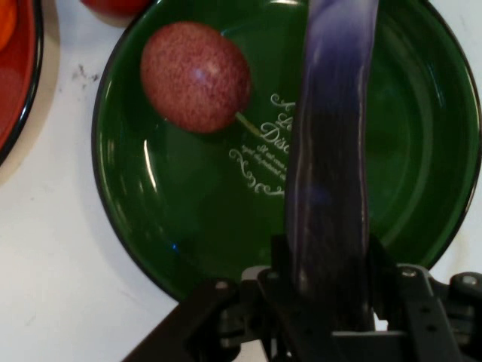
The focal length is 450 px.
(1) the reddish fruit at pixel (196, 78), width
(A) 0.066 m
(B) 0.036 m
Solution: (A) 0.066 m
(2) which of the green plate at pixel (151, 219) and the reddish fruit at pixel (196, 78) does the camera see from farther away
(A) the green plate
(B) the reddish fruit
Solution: (A) the green plate
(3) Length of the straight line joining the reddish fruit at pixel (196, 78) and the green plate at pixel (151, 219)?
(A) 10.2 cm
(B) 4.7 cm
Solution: (A) 10.2 cm
